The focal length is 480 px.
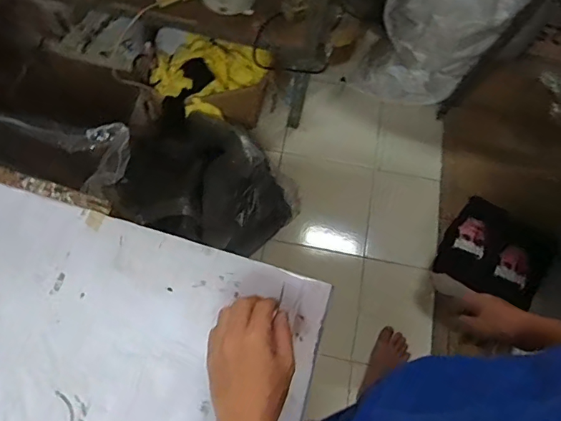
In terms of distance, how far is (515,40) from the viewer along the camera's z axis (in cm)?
152.9

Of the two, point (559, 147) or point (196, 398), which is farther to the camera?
point (559, 147)

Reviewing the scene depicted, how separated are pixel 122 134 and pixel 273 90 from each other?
2.510ft

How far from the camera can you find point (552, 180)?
5.018ft

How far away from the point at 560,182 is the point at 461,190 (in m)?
0.30

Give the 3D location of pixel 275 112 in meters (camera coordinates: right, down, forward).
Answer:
(-0.016, -0.322, 1.572)

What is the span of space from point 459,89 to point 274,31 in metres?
0.71

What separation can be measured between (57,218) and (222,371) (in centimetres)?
28.8

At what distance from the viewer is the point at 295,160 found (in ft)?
5.14

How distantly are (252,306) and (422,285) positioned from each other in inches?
41.39

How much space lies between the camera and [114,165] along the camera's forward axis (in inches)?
29.56

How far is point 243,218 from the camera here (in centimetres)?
134.1

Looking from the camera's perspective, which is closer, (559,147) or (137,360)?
(137,360)

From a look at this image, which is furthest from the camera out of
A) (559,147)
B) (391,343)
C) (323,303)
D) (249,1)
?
(559,147)

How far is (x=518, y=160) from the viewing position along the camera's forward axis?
5.263ft

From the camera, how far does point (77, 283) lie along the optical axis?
1.804 ft

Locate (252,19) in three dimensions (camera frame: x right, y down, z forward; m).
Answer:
(-0.073, -0.487, 1.223)

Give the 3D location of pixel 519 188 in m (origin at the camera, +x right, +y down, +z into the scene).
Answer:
(0.744, -0.068, 1.530)

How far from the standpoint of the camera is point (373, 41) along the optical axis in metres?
1.78

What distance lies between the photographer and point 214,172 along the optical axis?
1.32 meters

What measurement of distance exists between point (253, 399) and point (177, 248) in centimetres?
21.1

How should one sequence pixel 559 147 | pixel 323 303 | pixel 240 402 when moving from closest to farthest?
pixel 240 402 → pixel 323 303 → pixel 559 147

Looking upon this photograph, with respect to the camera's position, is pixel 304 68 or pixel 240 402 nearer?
pixel 240 402
